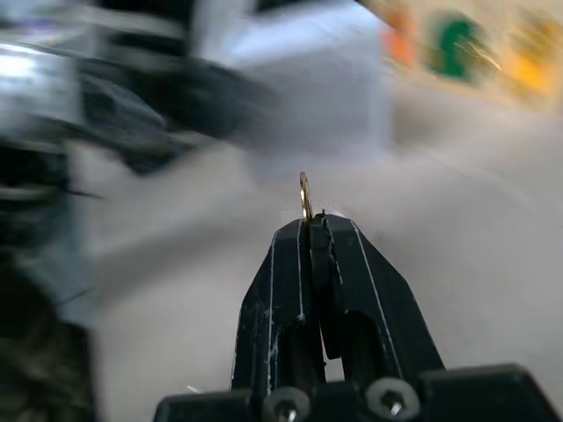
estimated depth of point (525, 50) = 38 cm
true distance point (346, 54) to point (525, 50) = 22 cm
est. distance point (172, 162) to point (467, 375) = 47 cm
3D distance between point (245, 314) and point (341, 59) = 31 cm
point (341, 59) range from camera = 33 cm
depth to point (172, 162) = 48 cm
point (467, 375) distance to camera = 5 cm
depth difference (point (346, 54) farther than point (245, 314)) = 26 cm
